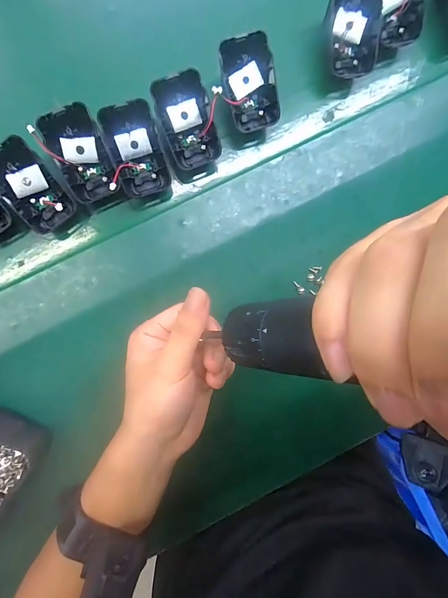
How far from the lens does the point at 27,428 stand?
0.898ft

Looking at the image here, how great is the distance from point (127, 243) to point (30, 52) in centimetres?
40.2

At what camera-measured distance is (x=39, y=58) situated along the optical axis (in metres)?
0.485

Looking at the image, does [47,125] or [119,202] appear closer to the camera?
[47,125]

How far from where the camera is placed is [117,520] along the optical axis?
0.216m

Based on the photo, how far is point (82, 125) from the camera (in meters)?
0.270

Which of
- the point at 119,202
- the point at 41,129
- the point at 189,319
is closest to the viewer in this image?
the point at 189,319

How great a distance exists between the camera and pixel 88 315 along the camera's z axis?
0.962 feet

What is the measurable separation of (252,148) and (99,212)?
6.25 inches

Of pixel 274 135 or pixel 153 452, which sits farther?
pixel 274 135

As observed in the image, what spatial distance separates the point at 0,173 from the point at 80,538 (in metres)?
0.290

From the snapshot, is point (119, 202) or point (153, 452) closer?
point (153, 452)

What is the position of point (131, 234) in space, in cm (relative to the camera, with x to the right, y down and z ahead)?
(-8.7, -5.9, 30.0)

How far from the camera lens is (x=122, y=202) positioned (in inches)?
11.86

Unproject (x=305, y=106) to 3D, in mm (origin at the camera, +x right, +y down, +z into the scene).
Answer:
(80, -189, 326)

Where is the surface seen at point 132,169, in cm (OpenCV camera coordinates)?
(-8.3, -11.5, 29.1)

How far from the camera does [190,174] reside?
303mm

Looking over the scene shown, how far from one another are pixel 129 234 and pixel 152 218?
0.089ft

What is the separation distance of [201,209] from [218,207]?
16 millimetres

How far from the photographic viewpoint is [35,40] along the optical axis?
1.529 ft

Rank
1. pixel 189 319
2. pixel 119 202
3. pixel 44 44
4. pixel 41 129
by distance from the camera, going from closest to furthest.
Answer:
pixel 189 319
pixel 41 129
pixel 119 202
pixel 44 44

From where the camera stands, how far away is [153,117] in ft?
0.901
